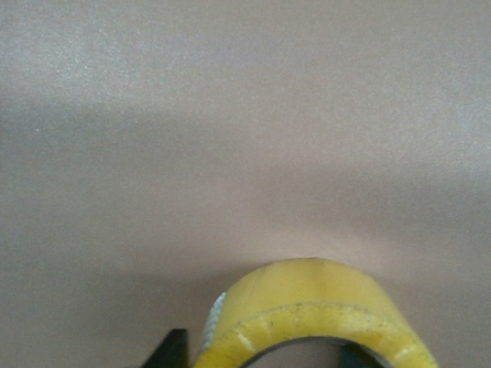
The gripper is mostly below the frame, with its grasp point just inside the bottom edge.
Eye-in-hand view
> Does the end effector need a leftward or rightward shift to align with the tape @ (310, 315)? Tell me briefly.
Going by the photo, right.
